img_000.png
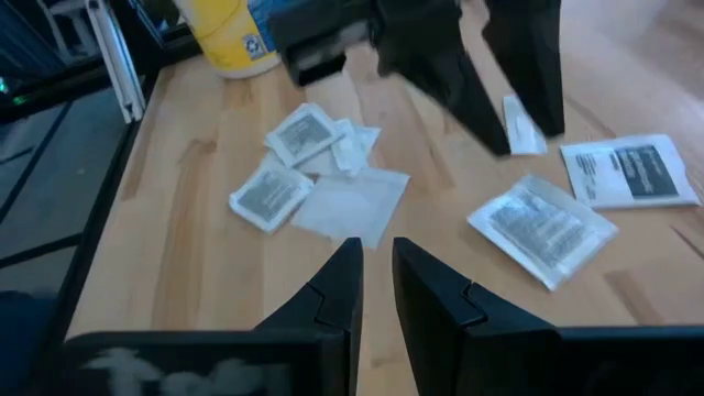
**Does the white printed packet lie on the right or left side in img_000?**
right

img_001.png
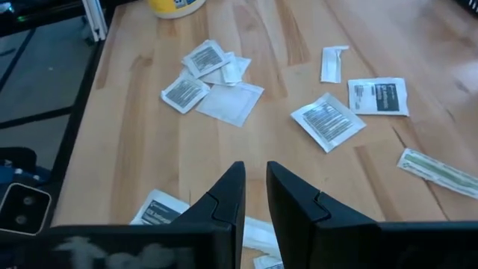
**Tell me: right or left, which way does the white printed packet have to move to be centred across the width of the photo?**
left

